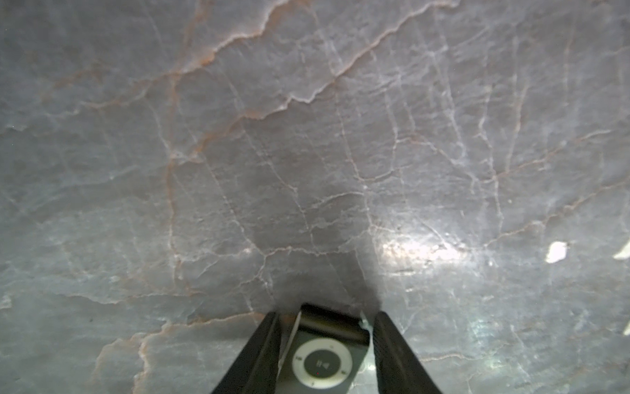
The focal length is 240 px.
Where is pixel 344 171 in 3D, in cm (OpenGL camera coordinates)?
(1.0, 0.8, -7.6)

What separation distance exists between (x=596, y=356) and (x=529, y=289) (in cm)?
5.5

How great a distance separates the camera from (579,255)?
0.086m

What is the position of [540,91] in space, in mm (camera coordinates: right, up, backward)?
(69, 30, -68)

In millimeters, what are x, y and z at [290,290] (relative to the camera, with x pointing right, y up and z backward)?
(-9, -33, -90)

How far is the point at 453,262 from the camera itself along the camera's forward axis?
8.7 centimetres

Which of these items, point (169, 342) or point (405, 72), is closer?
point (405, 72)

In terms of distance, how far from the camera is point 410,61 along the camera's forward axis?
0.217ft

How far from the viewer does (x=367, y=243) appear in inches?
3.32

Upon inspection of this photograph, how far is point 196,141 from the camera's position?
74 millimetres

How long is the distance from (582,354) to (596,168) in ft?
0.274

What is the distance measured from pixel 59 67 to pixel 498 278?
15.7 cm

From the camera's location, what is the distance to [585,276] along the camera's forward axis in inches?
3.51

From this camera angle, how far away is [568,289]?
91 mm

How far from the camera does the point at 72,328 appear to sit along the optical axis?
0.314 ft

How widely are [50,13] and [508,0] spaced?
123mm

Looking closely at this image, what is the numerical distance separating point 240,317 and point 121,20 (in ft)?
0.316

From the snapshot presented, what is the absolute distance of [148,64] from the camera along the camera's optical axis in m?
0.067

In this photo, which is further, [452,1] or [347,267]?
[347,267]

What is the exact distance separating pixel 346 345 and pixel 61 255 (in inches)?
4.08
